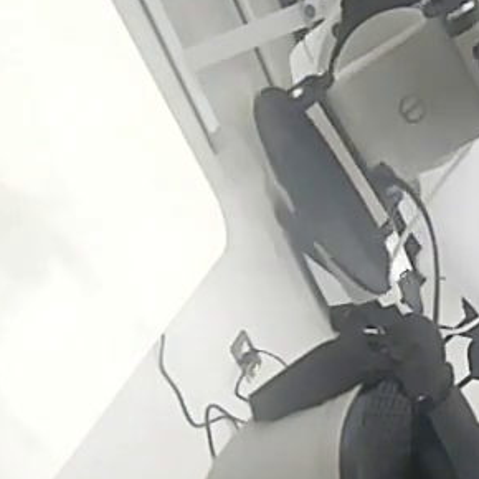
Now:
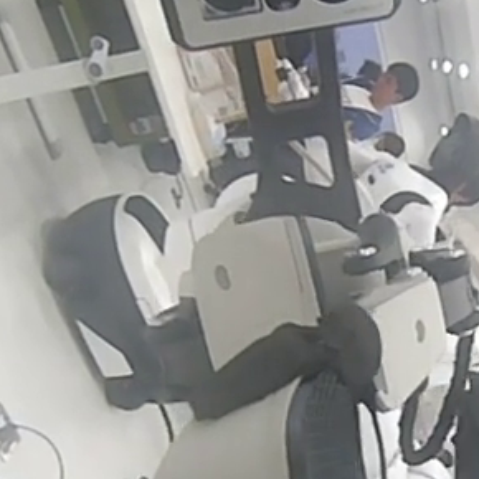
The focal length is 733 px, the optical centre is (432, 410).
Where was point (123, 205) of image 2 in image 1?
hidden
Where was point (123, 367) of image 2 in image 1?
[346, 296]
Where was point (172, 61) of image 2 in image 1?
out of view
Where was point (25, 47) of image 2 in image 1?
out of view
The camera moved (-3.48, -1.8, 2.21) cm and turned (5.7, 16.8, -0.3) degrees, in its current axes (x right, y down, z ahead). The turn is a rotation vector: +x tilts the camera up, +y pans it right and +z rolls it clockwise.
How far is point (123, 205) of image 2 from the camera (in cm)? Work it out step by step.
Match in image 1: hidden, so can't triangulate
Depth ~ 236.7 cm
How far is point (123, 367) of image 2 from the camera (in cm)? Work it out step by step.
Match in image 1: (346, 296)
Lens distortion: small
Without the rotation = (346, 296) rotated by (-5.7, -16.8, 0.3) degrees = (116, 363)
Disparity in x = 116 - 123 = -7 px, too small to triangulate
Depth ~ 256.8 cm
